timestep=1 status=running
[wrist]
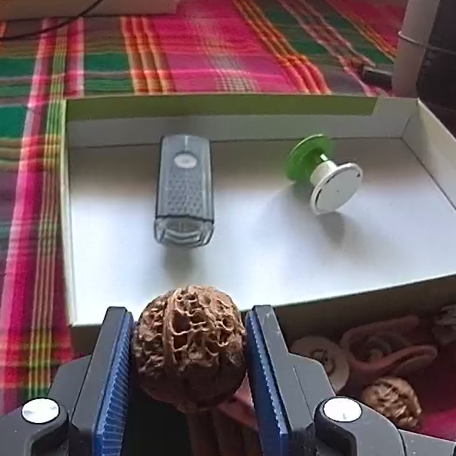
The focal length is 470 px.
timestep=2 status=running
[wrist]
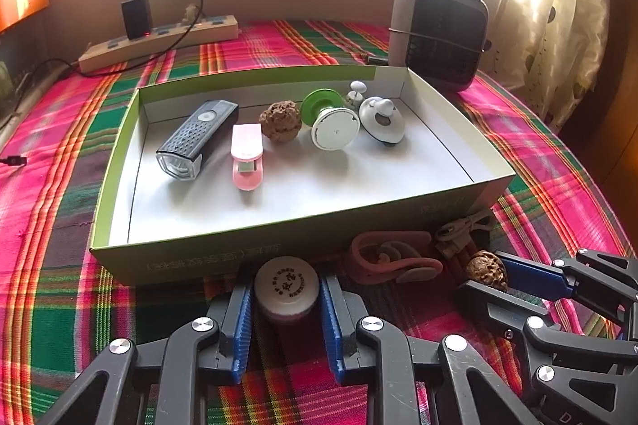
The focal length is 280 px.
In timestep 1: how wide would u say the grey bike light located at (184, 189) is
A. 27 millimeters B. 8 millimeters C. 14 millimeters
A. 27 millimeters
